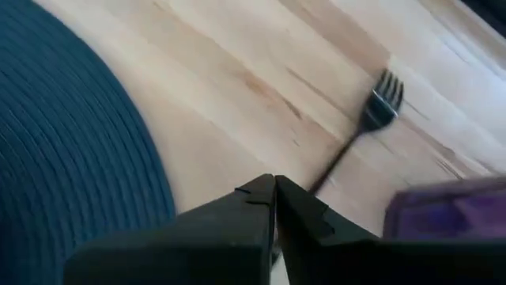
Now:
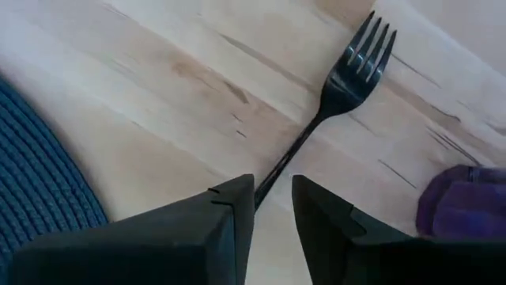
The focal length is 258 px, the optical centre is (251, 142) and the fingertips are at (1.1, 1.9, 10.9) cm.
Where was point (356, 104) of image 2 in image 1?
[380, 126]
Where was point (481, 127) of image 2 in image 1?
[470, 159]
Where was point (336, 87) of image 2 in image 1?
[367, 116]
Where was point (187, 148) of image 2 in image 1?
[252, 148]
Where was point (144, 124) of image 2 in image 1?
[218, 124]
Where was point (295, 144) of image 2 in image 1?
[339, 156]
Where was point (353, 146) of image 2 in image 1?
[380, 164]
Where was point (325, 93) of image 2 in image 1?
[361, 121]
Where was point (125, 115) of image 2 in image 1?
[202, 115]
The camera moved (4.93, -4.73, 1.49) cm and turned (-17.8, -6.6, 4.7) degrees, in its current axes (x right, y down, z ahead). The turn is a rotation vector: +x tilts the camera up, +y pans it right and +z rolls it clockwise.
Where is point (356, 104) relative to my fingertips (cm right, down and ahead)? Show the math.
Match in image 1: (380, 126)
Lens distortion: small
With the camera's turn undone = (380, 126) rotated by (17.8, 6.6, -4.7) degrees = (427, 23)
Parallax in y = 23 - 104 = -81 px
Pixels from centre = 23 - 142 = -119 px
Depth = (focal length * move down - pixels from centre * move ahead) / parallax = (258 * (-4.73) - (-119) * 1.49) / (-81) = (-1220.34 - (-177.31)) / (-81) = -1043.03 / (-81) = 12.9 cm
Right of the camera = (x - centre x) * depth / focal length = (356 - 251) * 12.9 / 258 = 5.2 cm
Down from the camera = (y - centre y) * depth / focal length = (104 - 142) * 12.9 / 258 = -1.9 cm
Offset = (right, down, depth) - fingertips = (5.2, -1.9, 12.9) - (1.1, 1.9, 10.9) = (4.1, -3.8, 2.0) cm
If I closed now, would that point be between the fingertips? no
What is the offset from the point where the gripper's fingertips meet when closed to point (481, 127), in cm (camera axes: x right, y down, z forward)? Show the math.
Match in image 1: (470, 159)
Lens distortion: small
With the camera's turn undone = (470, 159) rotated by (17.8, 6.6, -4.7) degrees = (536, 52)
Parallax in y = 52 - 127 = -75 px
Pixels from centre = 52 - 142 = -90 px
Depth = (focal length * move down - pixels from centre * move ahead) / parallax = (258 * (-4.73) - (-90) * 1.49) / (-75) = (-1220.34 - (-134.1)) / (-75) = -1086.24 / (-75) = 14.5 cm
Right of the camera ≈ 13.1 cm
Down from the camera ≈ -0.9 cm
Offset = (right, down, depth) - fingertips = (13.1, -0.9, 14.5) - (1.1, 1.9, 10.9) = (12.0, -2.8, 3.6) cm
If I closed now, would that point be between the fingertips? no
